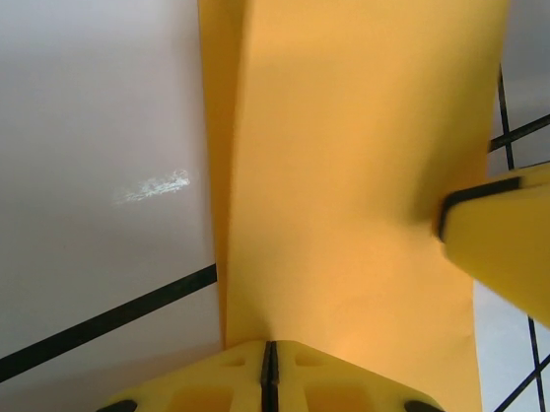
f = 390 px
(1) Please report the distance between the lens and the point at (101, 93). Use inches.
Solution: Its depth is about 2.9 in.
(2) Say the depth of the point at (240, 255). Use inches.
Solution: Roughly 3.5 in from the viewpoint.
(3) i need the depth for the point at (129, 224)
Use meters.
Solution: About 0.076 m.
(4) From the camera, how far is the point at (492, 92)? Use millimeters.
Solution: Roughly 135 mm.
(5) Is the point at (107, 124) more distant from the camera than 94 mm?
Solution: nope
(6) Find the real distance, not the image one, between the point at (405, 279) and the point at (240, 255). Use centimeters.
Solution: Somewhere around 5.7 cm.
